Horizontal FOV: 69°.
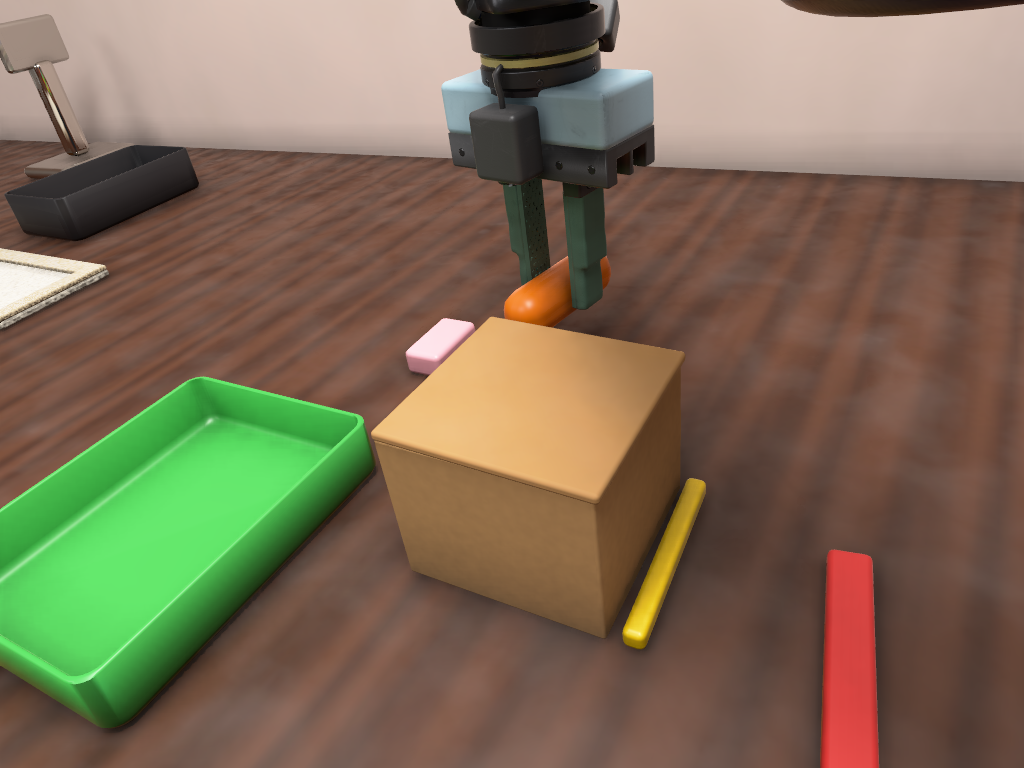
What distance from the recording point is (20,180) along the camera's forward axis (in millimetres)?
1081

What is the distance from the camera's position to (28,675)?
30.9 cm

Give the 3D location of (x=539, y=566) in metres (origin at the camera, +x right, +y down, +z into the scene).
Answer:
(0.011, 0.074, 0.299)

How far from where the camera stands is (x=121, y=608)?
35.1 cm

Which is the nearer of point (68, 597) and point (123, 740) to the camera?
point (123, 740)

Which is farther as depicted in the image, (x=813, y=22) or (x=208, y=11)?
(x=208, y=11)

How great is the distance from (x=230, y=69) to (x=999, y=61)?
0.886m

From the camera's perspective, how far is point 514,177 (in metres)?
0.384

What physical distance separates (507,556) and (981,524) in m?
0.215

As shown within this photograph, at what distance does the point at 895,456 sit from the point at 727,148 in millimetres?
455

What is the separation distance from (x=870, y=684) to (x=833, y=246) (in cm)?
39.8

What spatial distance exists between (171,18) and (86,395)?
702 mm

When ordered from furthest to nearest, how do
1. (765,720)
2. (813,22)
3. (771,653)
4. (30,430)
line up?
1. (813,22)
2. (30,430)
3. (771,653)
4. (765,720)

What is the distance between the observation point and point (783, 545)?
336 millimetres

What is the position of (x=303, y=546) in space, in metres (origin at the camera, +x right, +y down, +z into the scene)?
(-0.106, 0.082, 0.374)

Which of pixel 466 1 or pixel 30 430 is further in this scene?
pixel 30 430

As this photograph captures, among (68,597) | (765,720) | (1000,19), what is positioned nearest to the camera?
(765,720)

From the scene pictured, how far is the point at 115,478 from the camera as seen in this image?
0.425 m

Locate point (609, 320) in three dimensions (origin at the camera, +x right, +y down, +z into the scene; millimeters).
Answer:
(69, -45, 526)

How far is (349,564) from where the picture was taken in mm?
360

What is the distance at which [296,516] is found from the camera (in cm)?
36.3

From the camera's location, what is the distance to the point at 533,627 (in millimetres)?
316

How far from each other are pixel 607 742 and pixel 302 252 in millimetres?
559
